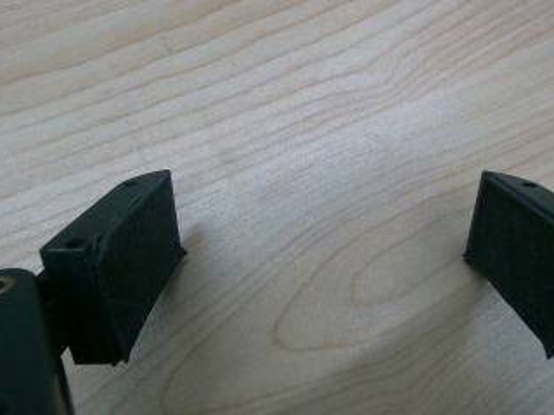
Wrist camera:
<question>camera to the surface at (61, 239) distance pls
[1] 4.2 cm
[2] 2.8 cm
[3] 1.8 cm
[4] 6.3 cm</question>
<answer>[4]</answer>
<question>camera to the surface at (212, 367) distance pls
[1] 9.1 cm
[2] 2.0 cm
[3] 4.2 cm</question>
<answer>[1]</answer>
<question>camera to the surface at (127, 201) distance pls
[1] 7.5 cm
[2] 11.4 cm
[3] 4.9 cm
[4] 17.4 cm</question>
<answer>[1]</answer>
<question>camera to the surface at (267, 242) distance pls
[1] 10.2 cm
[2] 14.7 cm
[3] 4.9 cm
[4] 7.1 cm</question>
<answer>[1]</answer>
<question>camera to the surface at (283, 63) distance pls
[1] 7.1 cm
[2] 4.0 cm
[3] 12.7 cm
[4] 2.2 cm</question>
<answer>[3]</answer>
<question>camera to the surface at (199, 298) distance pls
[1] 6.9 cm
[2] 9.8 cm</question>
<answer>[2]</answer>
